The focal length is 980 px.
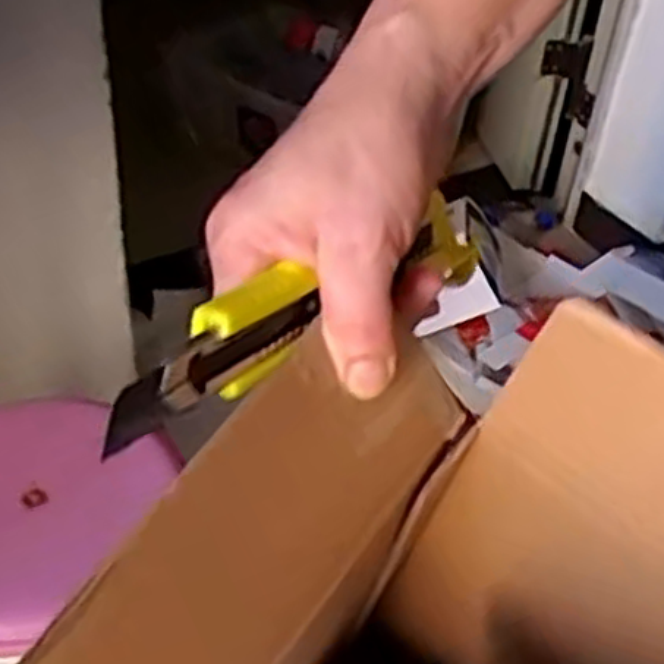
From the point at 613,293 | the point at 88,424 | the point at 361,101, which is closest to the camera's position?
the point at 361,101

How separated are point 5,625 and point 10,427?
17.1cm

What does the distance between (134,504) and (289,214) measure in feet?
1.817

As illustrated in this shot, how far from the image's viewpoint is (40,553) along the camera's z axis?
0.752 metres

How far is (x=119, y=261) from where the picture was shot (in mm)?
1022

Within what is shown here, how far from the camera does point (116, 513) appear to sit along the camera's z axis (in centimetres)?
79.9

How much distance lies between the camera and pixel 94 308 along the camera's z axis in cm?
105.7

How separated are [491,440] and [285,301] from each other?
122 millimetres

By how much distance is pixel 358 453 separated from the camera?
336mm

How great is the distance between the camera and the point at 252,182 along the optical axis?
31.4 cm

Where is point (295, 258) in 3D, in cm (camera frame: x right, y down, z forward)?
(-1.1, -2.3, 31.0)

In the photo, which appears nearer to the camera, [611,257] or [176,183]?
[611,257]

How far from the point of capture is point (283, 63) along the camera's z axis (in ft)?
5.133

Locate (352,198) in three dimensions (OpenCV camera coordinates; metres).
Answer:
(0.006, -0.040, 0.300)

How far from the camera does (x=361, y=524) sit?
13.59 inches

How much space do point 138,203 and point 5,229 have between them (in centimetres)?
69.7

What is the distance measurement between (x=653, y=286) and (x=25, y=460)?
32.12 inches

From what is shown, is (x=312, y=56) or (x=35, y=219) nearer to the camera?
(x=35, y=219)

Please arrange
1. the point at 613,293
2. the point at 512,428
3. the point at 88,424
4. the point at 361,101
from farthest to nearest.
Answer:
the point at 613,293, the point at 88,424, the point at 512,428, the point at 361,101

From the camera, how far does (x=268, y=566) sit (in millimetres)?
313

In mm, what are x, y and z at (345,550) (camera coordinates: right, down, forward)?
(5, 77, 342)

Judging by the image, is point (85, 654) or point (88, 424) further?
point (88, 424)

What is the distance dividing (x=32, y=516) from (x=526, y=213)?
3.710ft
